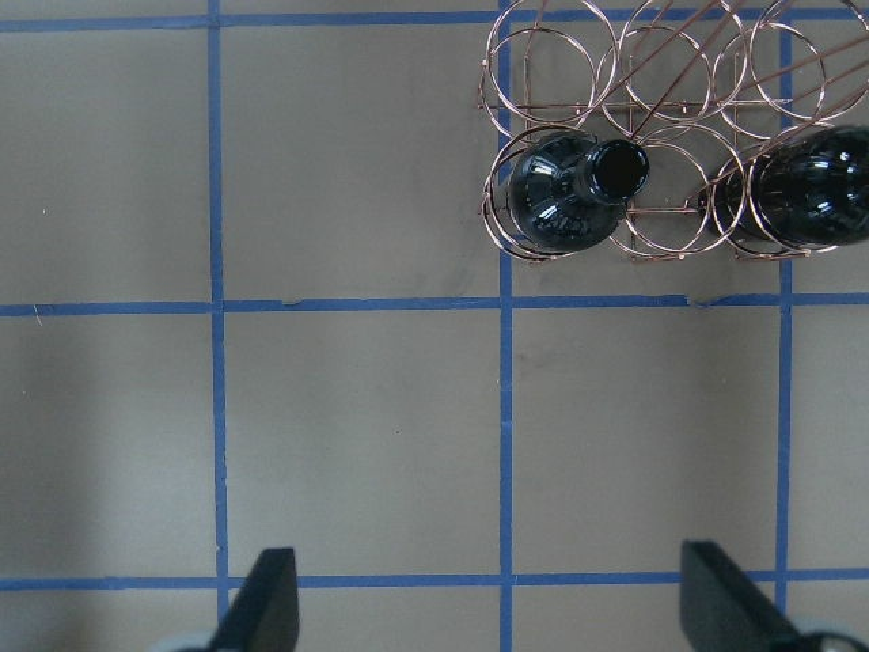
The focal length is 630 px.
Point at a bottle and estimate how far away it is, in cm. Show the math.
Position in the image: (572, 218)
Opposite edges: (521, 156), (621, 218)
Size in the image = √((621 − 521)² + (218 − 156)²) = 118 px
Physical size ≈ 6.9 cm
Distance = focal length × physical size / size in the image = 630 × 6.9 / 118 = 36.8 cm
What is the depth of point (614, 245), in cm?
53.2
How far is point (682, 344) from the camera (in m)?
0.535
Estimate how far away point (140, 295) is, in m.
0.535
